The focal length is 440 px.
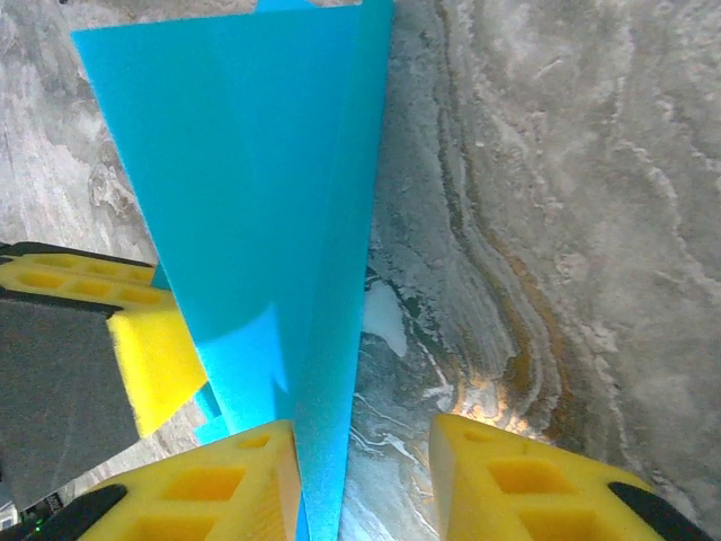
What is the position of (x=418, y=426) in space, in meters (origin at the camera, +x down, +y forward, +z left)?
(0.043, 0.120, -0.015)

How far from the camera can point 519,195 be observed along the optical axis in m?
0.10

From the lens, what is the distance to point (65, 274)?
0.12 m

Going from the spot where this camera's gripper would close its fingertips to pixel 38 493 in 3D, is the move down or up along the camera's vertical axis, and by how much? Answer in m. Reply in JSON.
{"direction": "down", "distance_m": 0.020}

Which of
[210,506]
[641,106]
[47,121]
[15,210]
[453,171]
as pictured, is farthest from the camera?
[15,210]

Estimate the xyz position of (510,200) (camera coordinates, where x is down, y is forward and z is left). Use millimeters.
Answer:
(-16, 98, -33)

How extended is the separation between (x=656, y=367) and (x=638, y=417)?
0.01 m

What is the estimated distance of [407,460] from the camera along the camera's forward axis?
4.88 inches

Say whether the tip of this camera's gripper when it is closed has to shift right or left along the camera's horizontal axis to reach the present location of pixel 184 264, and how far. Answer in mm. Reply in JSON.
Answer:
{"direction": "left", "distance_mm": 43}

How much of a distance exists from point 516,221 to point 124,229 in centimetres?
21.2

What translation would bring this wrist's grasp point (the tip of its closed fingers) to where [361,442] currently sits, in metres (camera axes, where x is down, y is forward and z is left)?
(0.017, 0.042, 0.001)

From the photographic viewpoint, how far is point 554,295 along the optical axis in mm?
94

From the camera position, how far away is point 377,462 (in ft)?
0.43

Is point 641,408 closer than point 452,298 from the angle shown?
Yes

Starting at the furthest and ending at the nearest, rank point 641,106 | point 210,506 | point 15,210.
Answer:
point 15,210 → point 641,106 → point 210,506

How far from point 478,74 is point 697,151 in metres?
0.05

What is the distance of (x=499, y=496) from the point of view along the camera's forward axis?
0.06 metres

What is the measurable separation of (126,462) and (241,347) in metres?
0.22

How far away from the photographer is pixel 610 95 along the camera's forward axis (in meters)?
0.08

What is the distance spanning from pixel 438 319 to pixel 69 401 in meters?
0.09

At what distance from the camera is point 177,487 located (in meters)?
0.07

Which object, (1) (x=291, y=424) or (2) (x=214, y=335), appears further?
(2) (x=214, y=335)

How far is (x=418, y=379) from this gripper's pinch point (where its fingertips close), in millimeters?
30

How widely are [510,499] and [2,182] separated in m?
0.51

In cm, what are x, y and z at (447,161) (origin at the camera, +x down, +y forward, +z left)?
(-2.7, 10.7, -2.1)

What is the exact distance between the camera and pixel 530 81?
0.09 metres

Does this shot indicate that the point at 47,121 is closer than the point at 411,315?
No
